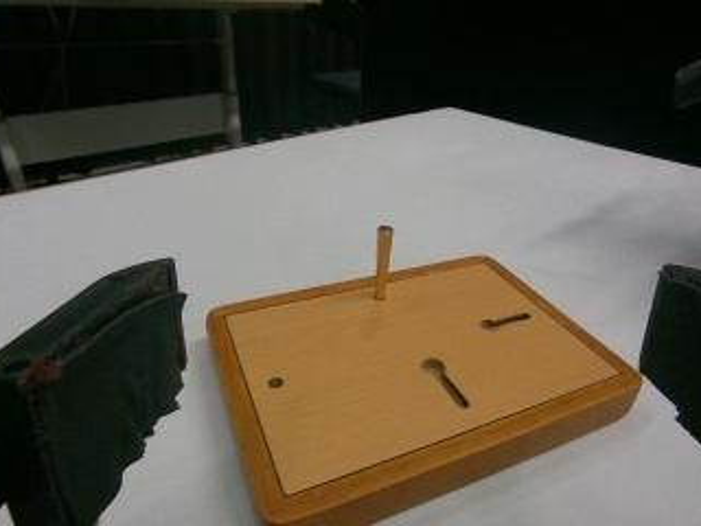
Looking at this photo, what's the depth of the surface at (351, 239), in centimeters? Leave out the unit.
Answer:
35.1
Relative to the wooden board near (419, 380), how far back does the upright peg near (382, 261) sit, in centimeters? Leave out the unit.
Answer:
4.1
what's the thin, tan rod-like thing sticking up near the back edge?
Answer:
a peg
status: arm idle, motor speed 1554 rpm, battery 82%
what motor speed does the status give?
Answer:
1554 rpm
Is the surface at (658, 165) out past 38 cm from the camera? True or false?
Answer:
True.
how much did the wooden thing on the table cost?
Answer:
can't tell from the photo
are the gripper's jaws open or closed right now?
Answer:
the jaws are open, with a wide gap between them.
